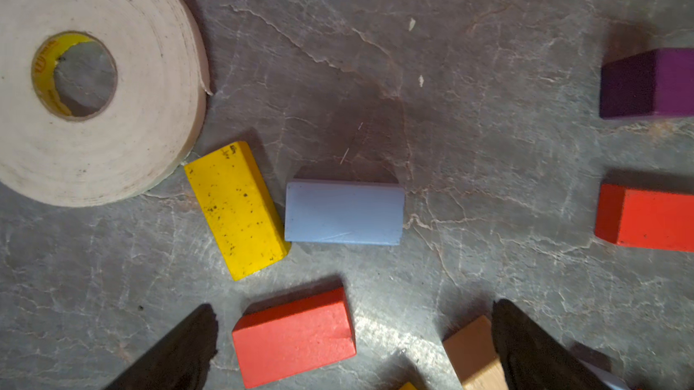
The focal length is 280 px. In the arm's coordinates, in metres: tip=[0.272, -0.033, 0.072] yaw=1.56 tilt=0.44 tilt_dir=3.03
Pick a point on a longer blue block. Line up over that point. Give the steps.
Longer blue block: pixel (334, 212)
Spot straight below the gripper: (349, 249)
Error right in the picture ≈ -0.008 m
Error up in the picture ≈ 0.023 m
Picture right, in the arm's axes = (cos(yaw), sin(yaw)) = (cos(1.56), sin(1.56)) = (0.011, 1.000)
Picture up, in the arm's axes = (-sin(yaw), cos(yaw)) = (-1.000, 0.011)
Move = error right × picture right + error up × picture up = -0.008 × (0.011, 1.000) + 0.023 × (-1.000, 0.011) = (-0.023, -0.008) m
Target = tip + move = (0.272, -0.033) + (-0.023, -0.008) = (0.249, -0.041) m
Distance to move = √((-0.023)² + (-0.008)²) = 0.024 m
Lined up already (within 0.02 m)? 0.024 ≥ 0.02, so no
